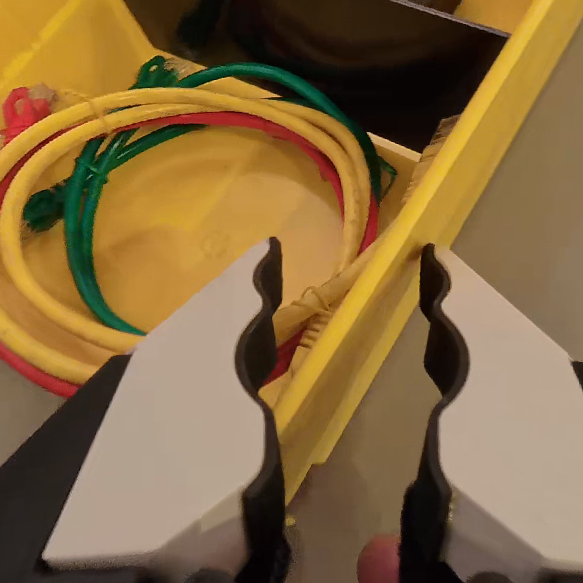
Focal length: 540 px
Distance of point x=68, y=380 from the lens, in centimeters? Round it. The camera is 17 cm from point x=68, y=380.
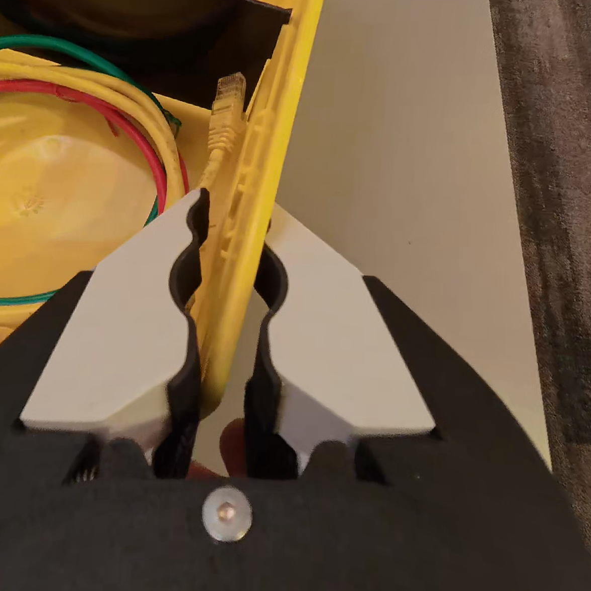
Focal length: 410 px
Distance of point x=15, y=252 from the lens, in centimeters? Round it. The camera is 17 cm from point x=15, y=252.
